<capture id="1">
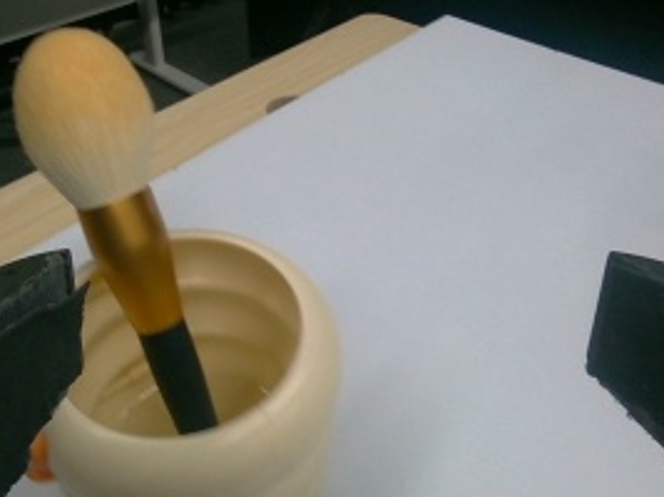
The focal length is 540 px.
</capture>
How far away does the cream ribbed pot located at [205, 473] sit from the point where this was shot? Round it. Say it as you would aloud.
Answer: fourteen centimetres
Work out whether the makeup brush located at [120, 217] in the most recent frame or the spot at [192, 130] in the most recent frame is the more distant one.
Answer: the spot at [192, 130] in the most recent frame
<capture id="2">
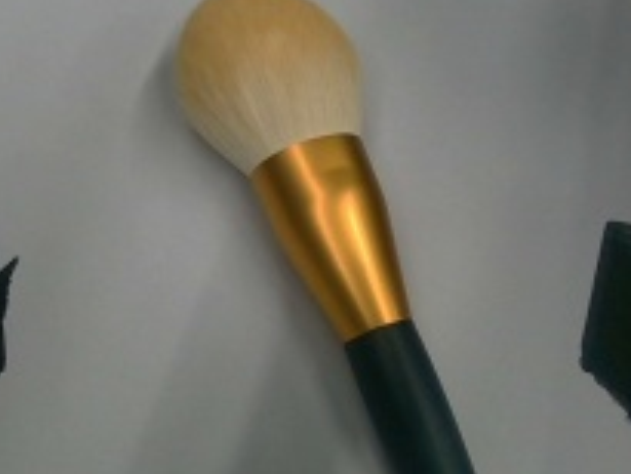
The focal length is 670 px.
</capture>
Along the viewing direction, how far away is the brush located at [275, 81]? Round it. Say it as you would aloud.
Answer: fifteen centimetres
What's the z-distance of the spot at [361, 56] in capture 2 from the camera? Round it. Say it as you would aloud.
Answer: twenty centimetres
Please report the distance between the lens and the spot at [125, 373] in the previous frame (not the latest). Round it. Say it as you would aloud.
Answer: twenty-two centimetres
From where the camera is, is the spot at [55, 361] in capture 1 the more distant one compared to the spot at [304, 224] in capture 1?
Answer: no
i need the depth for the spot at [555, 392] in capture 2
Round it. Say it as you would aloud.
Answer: seventeen centimetres
